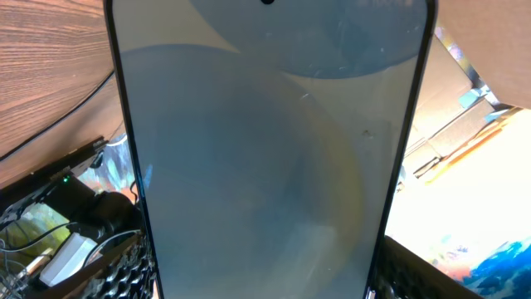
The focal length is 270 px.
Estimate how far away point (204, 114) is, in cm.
7.0
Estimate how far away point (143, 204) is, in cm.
8.0
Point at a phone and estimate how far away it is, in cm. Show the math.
Pixel: (268, 84)
Endpoints: (130, 149), (403, 149)
Span in pixels = 403 - 130 = 273 px
Actual span: about 7.4 cm
Depth = focal length * actual span / span in pixels = 270 * 7.4 / 273 = 7.3 cm
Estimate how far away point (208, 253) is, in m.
0.085
